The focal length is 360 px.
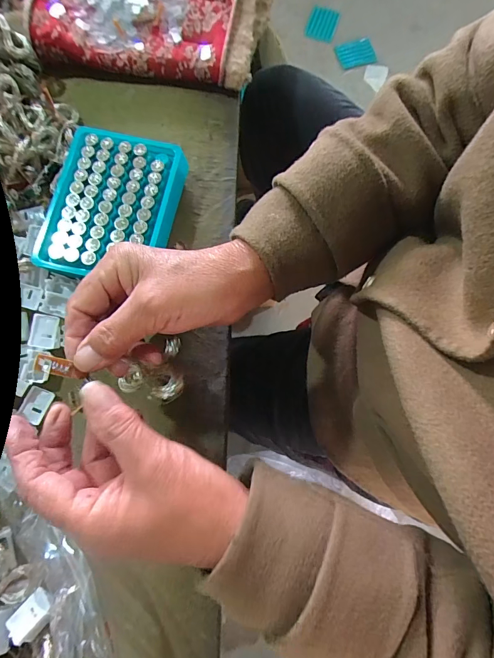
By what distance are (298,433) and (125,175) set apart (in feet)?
1.12

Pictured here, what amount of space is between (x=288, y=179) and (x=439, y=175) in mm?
101

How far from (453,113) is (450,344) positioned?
148 millimetres

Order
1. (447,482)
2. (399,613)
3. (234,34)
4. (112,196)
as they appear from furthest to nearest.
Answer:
(234,34) → (112,196) → (399,613) → (447,482)

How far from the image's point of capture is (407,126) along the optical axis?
236 millimetres

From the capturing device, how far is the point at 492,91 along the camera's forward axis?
0.21 meters

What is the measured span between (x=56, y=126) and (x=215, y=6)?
0.19 m

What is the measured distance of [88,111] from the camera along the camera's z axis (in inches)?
13.80

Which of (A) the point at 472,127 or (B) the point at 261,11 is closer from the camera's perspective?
(A) the point at 472,127

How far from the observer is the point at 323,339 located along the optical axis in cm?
39.5

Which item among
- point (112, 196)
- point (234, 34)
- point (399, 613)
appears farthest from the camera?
point (234, 34)

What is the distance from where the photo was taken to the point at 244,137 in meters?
0.47

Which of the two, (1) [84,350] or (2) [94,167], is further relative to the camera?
(2) [94,167]

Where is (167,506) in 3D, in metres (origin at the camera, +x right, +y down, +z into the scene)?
(-0.041, 0.091, 0.187)

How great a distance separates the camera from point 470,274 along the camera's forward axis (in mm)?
192

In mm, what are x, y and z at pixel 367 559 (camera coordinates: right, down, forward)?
(66, 128, 201)

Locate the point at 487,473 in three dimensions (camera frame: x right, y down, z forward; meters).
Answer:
(0.100, 0.060, 0.151)

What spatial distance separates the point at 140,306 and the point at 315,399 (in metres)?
0.26

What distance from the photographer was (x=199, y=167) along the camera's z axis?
0.34 metres

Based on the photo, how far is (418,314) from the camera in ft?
0.71

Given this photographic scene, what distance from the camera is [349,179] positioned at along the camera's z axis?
229 mm

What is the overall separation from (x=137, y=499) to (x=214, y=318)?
11.0 cm

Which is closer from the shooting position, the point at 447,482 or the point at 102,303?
the point at 447,482
